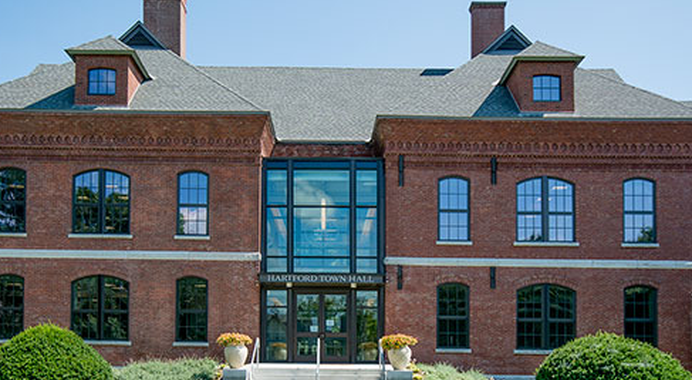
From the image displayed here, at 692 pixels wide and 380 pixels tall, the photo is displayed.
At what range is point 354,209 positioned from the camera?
22.2m

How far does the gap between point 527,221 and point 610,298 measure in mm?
3355

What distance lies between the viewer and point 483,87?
2422cm

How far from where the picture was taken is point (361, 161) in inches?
883

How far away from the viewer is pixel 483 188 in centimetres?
2216

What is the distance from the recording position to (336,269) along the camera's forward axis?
72.2 feet

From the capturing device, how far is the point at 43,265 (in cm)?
2123

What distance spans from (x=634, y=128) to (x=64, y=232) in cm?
1747

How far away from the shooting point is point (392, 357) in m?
18.3

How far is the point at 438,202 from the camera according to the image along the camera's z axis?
72.3 feet

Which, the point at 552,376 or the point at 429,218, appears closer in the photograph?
the point at 552,376

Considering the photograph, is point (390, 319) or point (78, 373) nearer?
point (78, 373)

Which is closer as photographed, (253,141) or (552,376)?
(552,376)

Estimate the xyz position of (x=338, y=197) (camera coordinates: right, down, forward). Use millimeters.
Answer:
(-224, 224, 22353)

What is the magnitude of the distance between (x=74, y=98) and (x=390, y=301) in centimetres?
1132

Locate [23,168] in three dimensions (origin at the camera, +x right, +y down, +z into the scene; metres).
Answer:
(-9.72, -0.64, 21.45)

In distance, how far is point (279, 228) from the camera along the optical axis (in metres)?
22.2

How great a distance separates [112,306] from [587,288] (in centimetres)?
1433

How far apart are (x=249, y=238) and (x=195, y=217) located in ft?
5.93

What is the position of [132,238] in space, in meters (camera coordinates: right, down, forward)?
(-6.40, 1.45, 21.41)

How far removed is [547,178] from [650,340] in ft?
18.9
